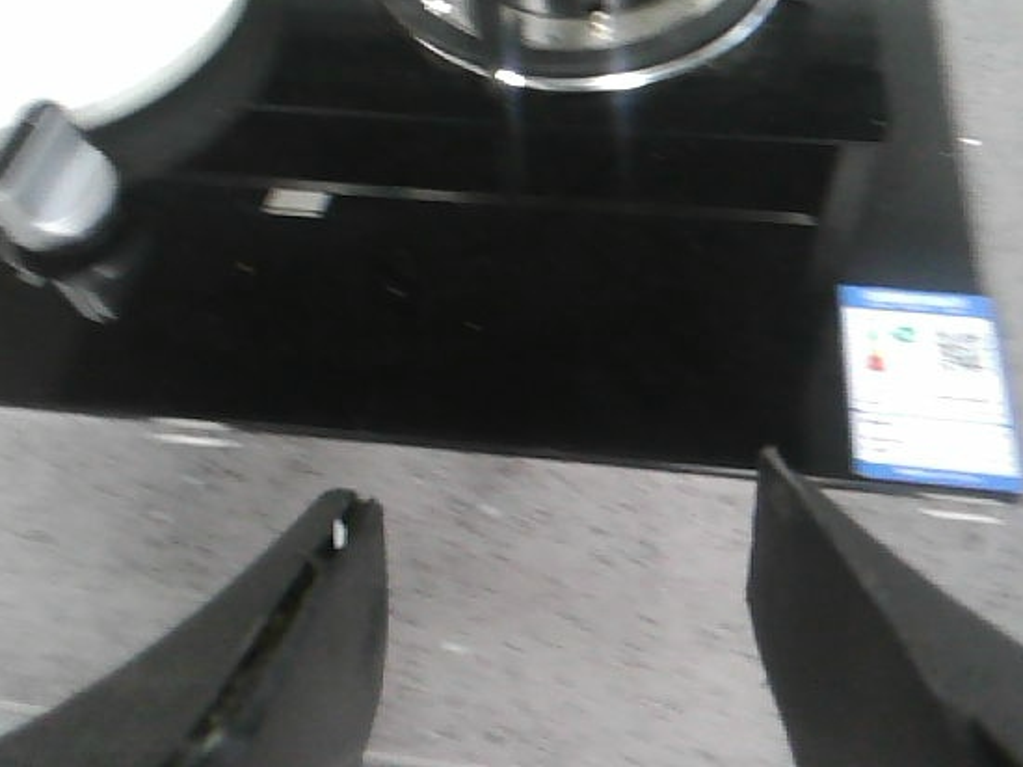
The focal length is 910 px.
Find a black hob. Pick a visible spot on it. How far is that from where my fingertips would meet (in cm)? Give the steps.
Where the fingertips would meet: at (568, 550), depth: about 11.7 cm
Black hob: at (411, 226), depth: about 32.5 cm
Ahead = object depth - fingertip depth = 32.5 - 11.7 = 20.8 cm
Right of the fingertips: about -5.0 cm
Down from the fingertips: about -5.8 cm
Distance = sqrt(ahead^2 + right^2 + down^2) = sqrt(20.8^2 + (-5.0)^2 + (-5.8)^2) = 22.2 cm
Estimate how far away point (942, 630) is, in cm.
7.7
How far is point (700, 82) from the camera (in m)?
0.357
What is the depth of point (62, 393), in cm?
29.7
